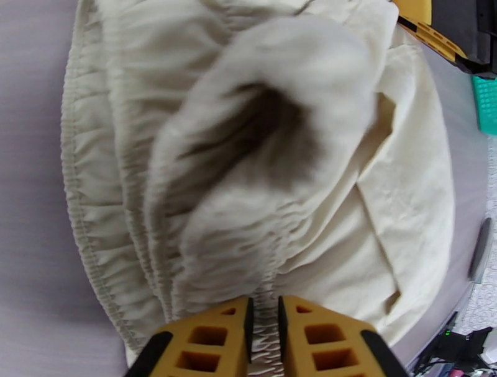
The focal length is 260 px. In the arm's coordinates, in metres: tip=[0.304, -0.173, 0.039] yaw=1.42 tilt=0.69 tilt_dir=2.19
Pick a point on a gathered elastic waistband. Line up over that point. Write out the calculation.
Gathered elastic waistband: pixel (266, 335)
Going straight down, the gripper lands at: (262, 312)
Gap right in the picture ≈ 0.001 m
Gap up in the picture ≈ -0.011 m
Picture right, in the arm's axes = (cos(yaw), sin(yaw)) = (cos(1.42), sin(1.42)) = (0.150, 0.989)
Picture up, in the arm's axes = (-sin(yaw), cos(yaw)) = (-0.989, 0.150)
Move = gap right · picture right + gap up · picture up = 0.001 · (0.150, 0.989) + (-0.011) · (-0.989, 0.150) = (0.011, -0.001) m
Target = tip + move = (0.304, -0.173) + (0.011, -0.001) = (0.315, -0.174) m
Length of the move = √(0.011² + (-0.001)²) = 0.011 m
Lined up before moving (within 0.02 m)? 0.011 < 0.02, so yes
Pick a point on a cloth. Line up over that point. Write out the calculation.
Cloth: pixel (248, 155)
Going straight down, the gripper lands at: (262, 312)
Gap right in the picture ≈ -0.002 m
Gap up in the picture ≈ 0.058 m
Picture right, in the arm's axes = (cos(yaw), sin(yaw)) = (cos(1.42), sin(1.42)) = (0.150, 0.989)
Picture up, in the arm's axes = (-sin(yaw), cos(yaw)) = (-0.989, 0.150)
Move = gap right · picture right + gap up · picture up = -0.002 · (0.150, 0.989) + 0.058 · (-0.989, 0.150) = (-0.058, 0.007) m
Target = tip + move = (0.304, -0.173) + (-0.058, 0.007) = (0.246, -0.166) m
Length of the move = √((-0.058)² + 0.007²) = 0.058 m
Lined up before moving (within 0.02 m)? 0.058 ≥ 0.02, so no
